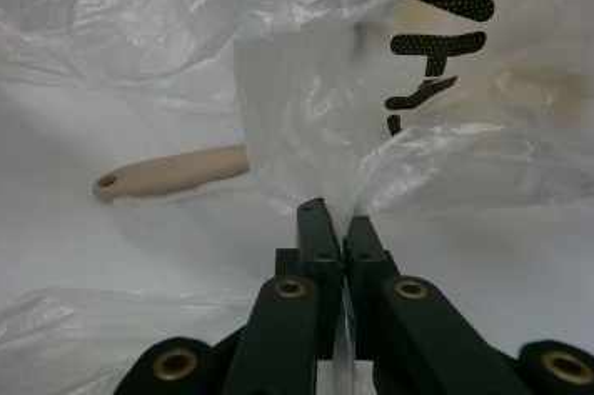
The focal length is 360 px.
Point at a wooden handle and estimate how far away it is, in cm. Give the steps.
Position in the image: (167, 174)
Edge pixels: (166, 156), (174, 190)
Size in pixels = √((174 − 166)² + (190 − 156)²) = 35 px
True size ≈ 2.2 cm
Depth = focal length × true size ÷ size in pixels = 360 × 2.2 ÷ 35 = 22.6 cm
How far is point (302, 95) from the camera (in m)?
0.14
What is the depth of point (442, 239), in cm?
20.9
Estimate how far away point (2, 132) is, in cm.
25.3
